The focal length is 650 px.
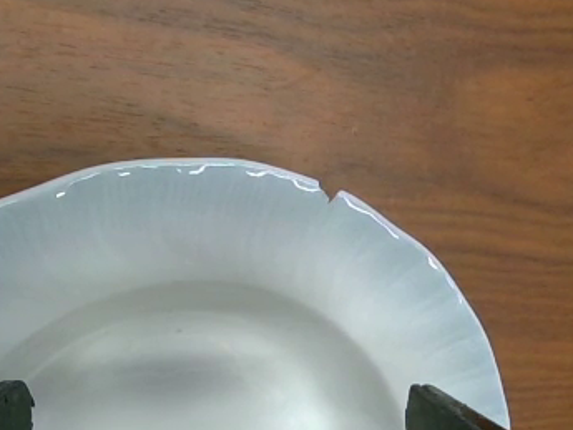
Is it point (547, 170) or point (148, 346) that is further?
point (547, 170)

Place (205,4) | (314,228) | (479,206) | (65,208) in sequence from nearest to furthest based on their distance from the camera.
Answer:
(65,208) → (314,228) → (205,4) → (479,206)

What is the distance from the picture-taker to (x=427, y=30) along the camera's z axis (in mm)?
221

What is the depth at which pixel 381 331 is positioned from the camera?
182 mm

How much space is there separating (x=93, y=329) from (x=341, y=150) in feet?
0.31

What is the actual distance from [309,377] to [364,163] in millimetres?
72

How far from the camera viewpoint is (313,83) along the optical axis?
20.7 centimetres

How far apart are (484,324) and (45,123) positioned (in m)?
0.17

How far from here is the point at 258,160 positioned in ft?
0.67

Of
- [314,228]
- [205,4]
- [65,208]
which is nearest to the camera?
[65,208]

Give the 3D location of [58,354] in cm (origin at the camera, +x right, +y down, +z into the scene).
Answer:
(-6.4, 3.9, 17.5)

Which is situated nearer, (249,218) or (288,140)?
(249,218)

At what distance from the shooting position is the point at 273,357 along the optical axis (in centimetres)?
19.9

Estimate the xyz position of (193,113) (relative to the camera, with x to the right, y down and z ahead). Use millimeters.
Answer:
(-27, -29, 194)

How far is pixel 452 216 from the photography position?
0.764 ft

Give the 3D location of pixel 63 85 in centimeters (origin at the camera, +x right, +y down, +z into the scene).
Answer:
(-6.1, -3.5, 17.9)

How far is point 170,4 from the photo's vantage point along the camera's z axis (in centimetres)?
18.8

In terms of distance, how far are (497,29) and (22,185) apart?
16.3 cm

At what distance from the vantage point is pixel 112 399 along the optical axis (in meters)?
0.18

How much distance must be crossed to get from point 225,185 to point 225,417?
0.08m

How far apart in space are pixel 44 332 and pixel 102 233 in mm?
33

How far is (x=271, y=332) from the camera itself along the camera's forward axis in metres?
0.20

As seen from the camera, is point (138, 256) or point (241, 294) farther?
point (241, 294)
